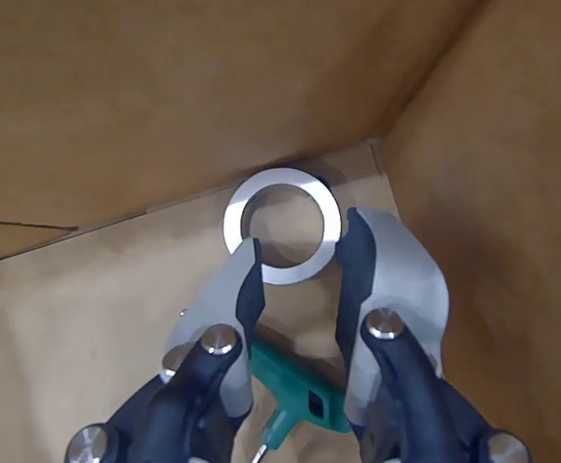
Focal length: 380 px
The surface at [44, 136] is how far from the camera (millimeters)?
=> About 90 mm
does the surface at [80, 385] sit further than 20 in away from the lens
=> No
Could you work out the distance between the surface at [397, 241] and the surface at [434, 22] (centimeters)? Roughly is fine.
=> About 6 cm
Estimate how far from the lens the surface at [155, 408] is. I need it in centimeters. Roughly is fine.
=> About 7 cm
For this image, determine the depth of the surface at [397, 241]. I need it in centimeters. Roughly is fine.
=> About 10 cm
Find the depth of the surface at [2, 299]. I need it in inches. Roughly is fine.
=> About 7 in
